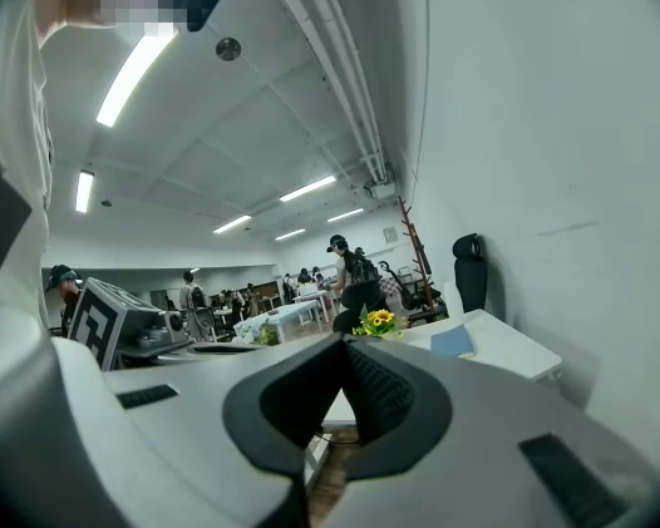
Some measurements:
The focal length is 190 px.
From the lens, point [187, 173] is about 119.3 inches away.
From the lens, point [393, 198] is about 198.3 inches away.
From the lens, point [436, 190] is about 65.5 inches away.
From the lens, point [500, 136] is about 18.5 inches away.
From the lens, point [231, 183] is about 147.0 inches away.
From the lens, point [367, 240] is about 204.8 inches away.
